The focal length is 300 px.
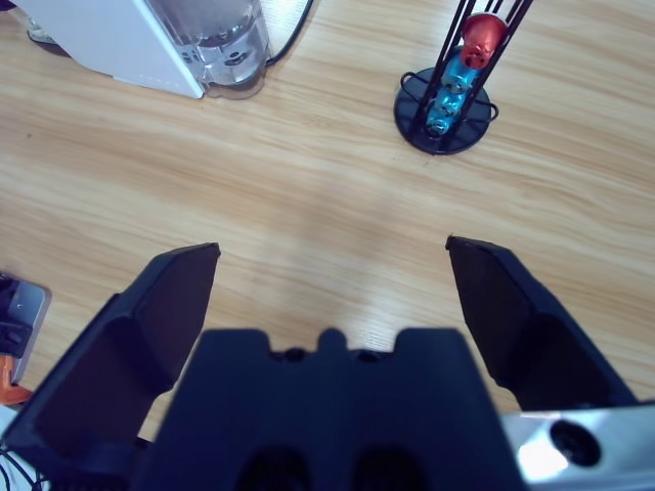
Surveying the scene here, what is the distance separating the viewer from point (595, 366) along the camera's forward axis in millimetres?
60

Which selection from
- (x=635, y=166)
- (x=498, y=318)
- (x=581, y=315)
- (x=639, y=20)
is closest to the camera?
(x=498, y=318)

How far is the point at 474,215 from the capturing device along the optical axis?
1.118ft

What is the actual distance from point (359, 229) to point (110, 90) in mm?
362

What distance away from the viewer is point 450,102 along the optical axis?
0.935 ft

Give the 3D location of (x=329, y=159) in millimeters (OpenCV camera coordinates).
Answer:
(-7, -118, 356)

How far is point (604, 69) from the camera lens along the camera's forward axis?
363 millimetres

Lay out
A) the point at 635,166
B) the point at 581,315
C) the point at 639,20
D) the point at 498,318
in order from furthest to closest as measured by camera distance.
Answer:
the point at 639,20 > the point at 635,166 > the point at 581,315 > the point at 498,318

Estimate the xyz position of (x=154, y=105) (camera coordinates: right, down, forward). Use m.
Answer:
(-0.223, -0.190, 0.372)

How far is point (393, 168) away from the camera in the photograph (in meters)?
0.352

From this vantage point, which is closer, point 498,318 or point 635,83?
point 498,318

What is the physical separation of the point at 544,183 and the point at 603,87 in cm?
15.4

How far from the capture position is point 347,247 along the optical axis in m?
0.339

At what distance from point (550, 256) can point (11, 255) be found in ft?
2.023

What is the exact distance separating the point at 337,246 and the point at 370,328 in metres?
0.097

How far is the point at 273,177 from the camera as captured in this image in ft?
1.160

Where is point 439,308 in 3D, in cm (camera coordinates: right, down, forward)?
(11.2, 5.2, 32.6)

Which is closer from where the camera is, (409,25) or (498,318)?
(498,318)

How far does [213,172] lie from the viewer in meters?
0.356

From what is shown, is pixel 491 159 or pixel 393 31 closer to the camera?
pixel 491 159

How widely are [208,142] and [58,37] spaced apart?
0.198 meters

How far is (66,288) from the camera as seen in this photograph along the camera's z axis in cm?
33.8

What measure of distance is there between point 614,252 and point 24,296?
0.657 metres
